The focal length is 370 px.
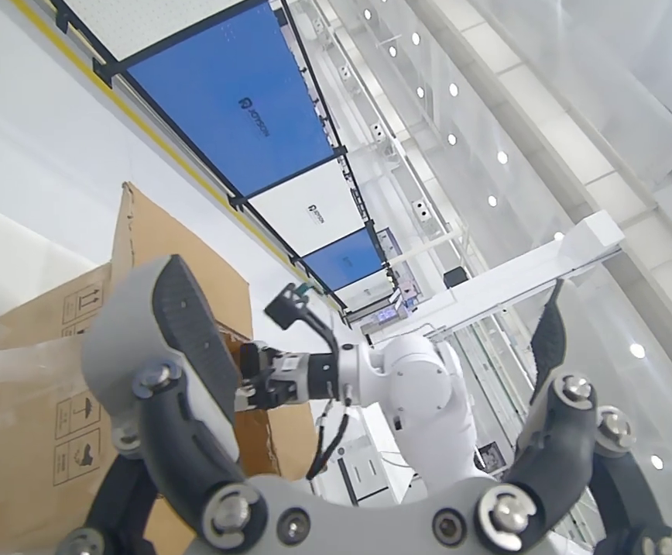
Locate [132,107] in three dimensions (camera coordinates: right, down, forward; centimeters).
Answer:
(-126.8, -105.9, 234.0)

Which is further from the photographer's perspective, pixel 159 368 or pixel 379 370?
pixel 379 370

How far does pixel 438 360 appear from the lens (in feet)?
1.43

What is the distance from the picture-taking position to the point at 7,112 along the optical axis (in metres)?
1.38

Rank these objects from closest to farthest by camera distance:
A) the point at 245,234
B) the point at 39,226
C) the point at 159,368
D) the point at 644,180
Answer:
the point at 159,368, the point at 39,226, the point at 245,234, the point at 644,180

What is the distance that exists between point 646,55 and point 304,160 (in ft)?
13.96

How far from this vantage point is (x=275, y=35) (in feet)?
7.50

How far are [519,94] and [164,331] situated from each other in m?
6.70

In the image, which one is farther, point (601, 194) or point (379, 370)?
point (601, 194)

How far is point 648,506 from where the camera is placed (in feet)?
0.21

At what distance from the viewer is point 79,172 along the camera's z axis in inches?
64.43

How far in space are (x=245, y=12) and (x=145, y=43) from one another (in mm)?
598

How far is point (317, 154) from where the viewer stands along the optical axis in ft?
10.69

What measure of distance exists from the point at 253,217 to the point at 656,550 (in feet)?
12.35

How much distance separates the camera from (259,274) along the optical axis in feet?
10.95

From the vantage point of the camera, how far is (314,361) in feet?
1.51

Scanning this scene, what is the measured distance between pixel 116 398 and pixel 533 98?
6.72m

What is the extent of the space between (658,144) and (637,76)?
0.89 m

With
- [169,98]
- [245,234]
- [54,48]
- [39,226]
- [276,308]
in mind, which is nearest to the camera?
[276,308]

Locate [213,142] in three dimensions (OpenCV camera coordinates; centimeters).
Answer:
(-92.3, -102.1, 282.6)

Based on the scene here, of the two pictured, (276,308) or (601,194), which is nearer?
(276,308)

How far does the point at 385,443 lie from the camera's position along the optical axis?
186.4 cm

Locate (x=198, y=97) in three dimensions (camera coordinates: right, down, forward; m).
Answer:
(-0.919, -1.204, 2.490)
